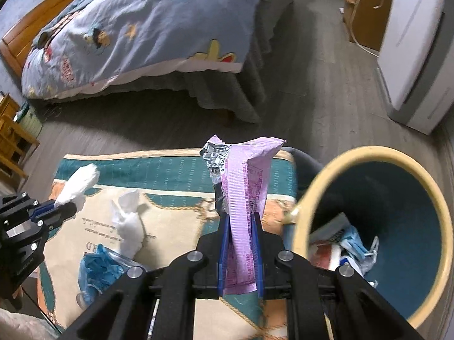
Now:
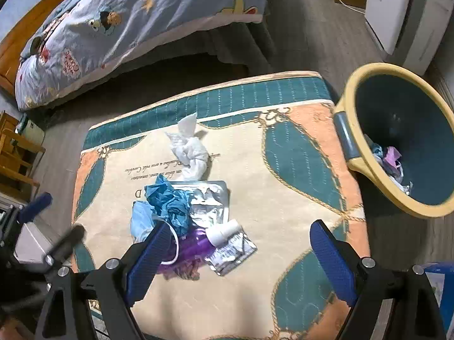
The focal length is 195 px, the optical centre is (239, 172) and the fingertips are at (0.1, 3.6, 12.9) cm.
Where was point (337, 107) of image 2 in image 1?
[296, 206]
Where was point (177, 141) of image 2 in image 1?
[116, 218]
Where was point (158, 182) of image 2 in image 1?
[97, 252]
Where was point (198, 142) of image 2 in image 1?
[136, 221]
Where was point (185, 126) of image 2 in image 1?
[127, 201]
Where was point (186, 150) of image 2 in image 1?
[123, 227]
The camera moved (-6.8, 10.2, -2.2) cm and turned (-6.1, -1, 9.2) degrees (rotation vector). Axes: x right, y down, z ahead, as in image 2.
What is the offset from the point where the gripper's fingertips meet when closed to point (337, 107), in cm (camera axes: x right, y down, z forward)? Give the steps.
Match in image 1: (296, 206)
Lens distortion: too large to triangulate
Estimated depth ≈ 22.7 cm
Right of the camera ≈ 13.0 cm
Down from the camera ≈ -8.8 cm
Offset = (right, down, depth) − fingertips = (13.0, -8.8, 22.7) − (0.1, 3.6, 12.9) = (12.9, -12.4, 9.8) cm
Between the fingers? no
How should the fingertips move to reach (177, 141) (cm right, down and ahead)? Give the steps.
Match in image 1: (116, 218)
Lens distortion: too large to triangulate
Estimated depth ≈ 24.6 cm
Right of the camera ≈ -8.2 cm
Down from the camera ≈ -4.1 cm
Offset = (right, down, depth) − fingertips = (-8.2, -4.1, 24.6) − (0.1, 3.6, 12.9) = (-8.3, -7.7, 11.7) cm
Between the fingers? no
